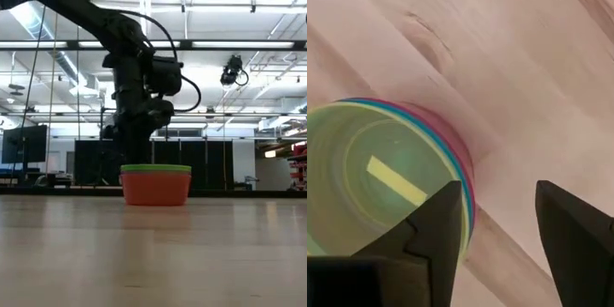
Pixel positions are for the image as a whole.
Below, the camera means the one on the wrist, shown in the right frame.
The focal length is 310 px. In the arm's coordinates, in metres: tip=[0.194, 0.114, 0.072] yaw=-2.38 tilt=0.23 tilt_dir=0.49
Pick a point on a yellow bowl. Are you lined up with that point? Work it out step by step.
Yellow bowl: pixel (355, 189)
Spot straight below the gripper: (522, 129)
Error right in the picture ≈ -0.109 m
Error up in the picture ≈ -0.044 m
Picture right, in the arm's axes = (cos(yaw), sin(yaw)) = (cos(-2.38), sin(-2.38)) = (-0.724, -0.690)
Picture up, in the arm's axes = (-sin(yaw), cos(yaw)) = (0.690, -0.724)
Move = error right × picture right + error up × picture up = -0.109 × (-0.724, -0.690) + (-0.044) × (0.690, -0.724) = (0.049, 0.107) m
Target = tip + move = (0.194, 0.114) + (0.049, 0.107) = (0.243, 0.221) m
Length of the move = √(0.049² + 0.107²) = 0.118 m
Lined up (within 0.02 m)? 0.118 ≥ 0.02, so no
